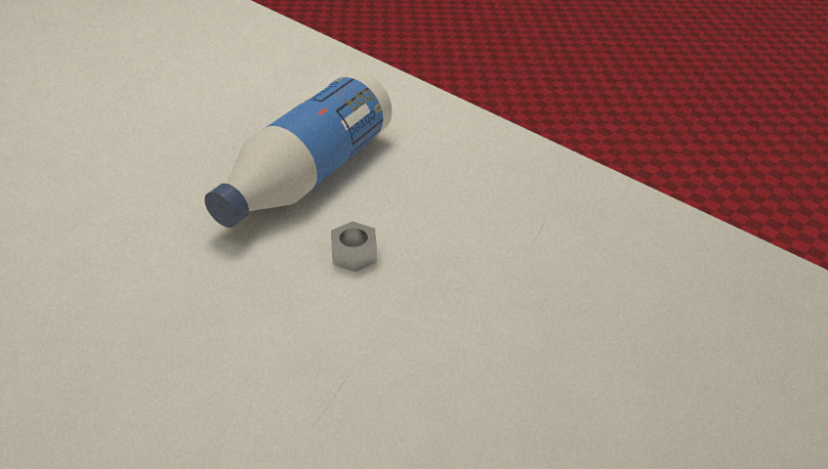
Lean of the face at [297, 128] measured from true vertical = 75 deg
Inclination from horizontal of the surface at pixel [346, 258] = 89 deg
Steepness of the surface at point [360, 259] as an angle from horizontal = 90 deg
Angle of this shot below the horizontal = 41 deg
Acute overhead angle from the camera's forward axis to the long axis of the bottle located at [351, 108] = 29 deg
